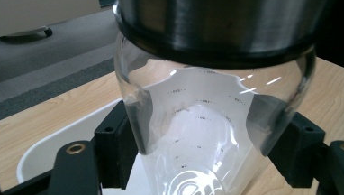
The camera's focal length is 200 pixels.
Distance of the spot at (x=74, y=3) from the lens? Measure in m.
Roughly 1.246 metres
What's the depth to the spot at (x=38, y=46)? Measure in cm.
Roughly 162.5 centimetres
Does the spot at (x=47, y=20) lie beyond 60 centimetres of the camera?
Yes
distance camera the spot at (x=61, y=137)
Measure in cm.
Roughly 19.1 centimetres
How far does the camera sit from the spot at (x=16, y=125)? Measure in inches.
Roughly 12.2 inches
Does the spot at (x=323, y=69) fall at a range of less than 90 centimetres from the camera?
Yes
